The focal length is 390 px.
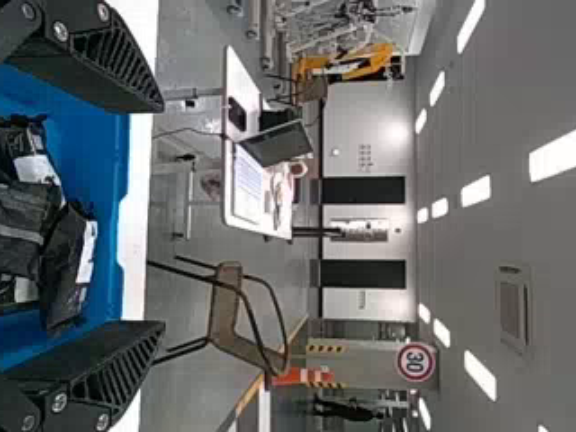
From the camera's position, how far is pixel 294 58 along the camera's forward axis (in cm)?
624.5

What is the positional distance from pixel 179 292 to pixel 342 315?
21.691 feet

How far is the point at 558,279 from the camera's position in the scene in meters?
3.070

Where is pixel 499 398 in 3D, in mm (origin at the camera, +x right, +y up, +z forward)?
(2394, -2073, 4301)

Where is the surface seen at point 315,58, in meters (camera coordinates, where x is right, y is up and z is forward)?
(0.464, 2.604, 6.418)

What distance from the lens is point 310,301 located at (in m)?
8.442

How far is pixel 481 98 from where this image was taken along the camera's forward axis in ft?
16.462

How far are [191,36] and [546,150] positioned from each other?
291.0cm

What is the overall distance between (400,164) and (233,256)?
539.2 cm

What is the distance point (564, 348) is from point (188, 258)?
2967mm

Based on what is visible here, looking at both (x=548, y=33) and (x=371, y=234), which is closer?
(x=548, y=33)

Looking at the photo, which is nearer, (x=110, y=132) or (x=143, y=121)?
(x=110, y=132)

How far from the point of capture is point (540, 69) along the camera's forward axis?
133.23 inches

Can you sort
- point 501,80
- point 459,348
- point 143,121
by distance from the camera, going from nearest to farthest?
1. point 143,121
2. point 501,80
3. point 459,348

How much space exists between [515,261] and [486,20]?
9.974 ft

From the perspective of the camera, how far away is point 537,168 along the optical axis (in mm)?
3292

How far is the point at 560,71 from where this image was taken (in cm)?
305.7

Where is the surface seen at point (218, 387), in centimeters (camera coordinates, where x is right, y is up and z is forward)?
(-55.4, -138.2, 316.0)

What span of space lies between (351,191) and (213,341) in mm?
6444

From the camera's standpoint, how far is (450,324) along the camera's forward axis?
6.488 metres

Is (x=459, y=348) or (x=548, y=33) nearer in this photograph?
(x=548, y=33)

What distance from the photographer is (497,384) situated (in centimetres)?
438.7

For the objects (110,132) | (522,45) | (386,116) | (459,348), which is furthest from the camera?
(386,116)
